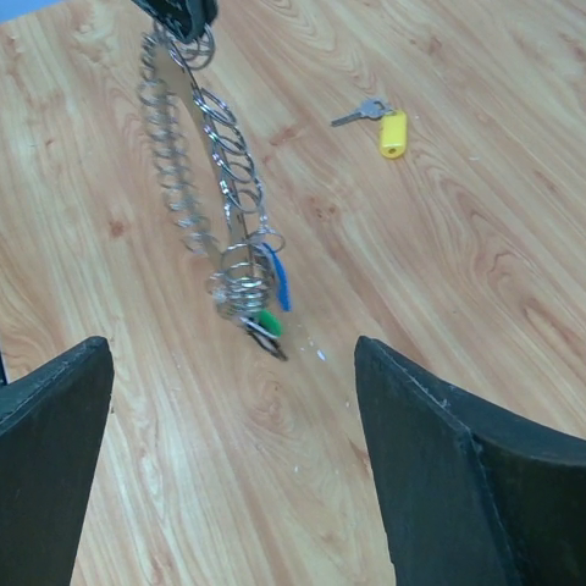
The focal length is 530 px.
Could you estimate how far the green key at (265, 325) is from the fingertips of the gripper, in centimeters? 21.4 centimetres
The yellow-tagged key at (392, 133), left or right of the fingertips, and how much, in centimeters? 13.8 centimetres right
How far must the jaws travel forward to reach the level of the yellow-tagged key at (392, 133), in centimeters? 30.6 centimetres
